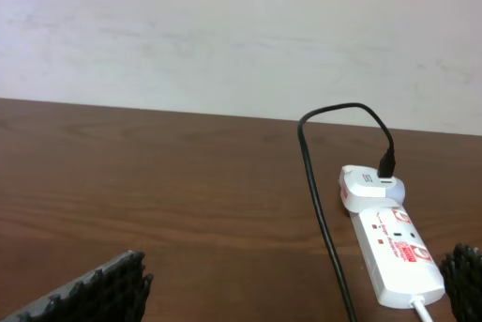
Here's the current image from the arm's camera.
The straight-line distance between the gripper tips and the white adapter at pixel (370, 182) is twenty-eight centimetres.
